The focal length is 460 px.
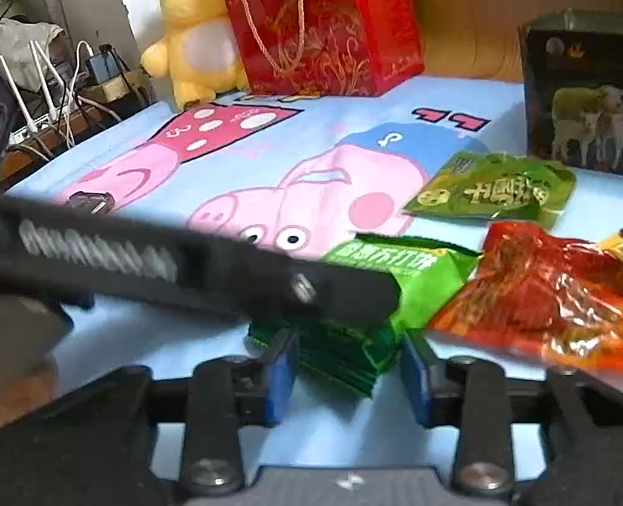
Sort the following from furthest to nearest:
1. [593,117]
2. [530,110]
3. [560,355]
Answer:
1. [530,110]
2. [593,117]
3. [560,355]

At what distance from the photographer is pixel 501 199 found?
214mm

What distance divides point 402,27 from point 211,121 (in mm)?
237

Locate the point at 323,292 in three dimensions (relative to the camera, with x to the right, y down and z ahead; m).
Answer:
(0.003, 0.011, 0.128)

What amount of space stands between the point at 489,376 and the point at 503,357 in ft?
0.233

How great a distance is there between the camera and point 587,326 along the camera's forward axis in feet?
0.461

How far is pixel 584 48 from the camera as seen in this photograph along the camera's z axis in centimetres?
19.7

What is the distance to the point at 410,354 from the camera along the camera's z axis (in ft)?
0.389

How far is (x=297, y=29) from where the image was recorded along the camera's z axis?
18.02 inches

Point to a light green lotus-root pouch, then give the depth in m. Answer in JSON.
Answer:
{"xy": [495, 189], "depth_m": 0.218}

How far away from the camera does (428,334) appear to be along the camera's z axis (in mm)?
171

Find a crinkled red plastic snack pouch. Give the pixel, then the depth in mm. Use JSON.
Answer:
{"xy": [551, 302], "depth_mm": 151}

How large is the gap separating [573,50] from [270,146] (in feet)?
0.834

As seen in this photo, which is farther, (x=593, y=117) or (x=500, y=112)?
(x=500, y=112)

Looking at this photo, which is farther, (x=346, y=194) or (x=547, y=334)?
(x=346, y=194)

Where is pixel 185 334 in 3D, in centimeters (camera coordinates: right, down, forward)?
(-6.0, 3.9, 21.3)

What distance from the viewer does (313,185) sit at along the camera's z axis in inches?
11.82

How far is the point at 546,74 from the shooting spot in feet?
0.728

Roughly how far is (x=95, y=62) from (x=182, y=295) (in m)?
0.786
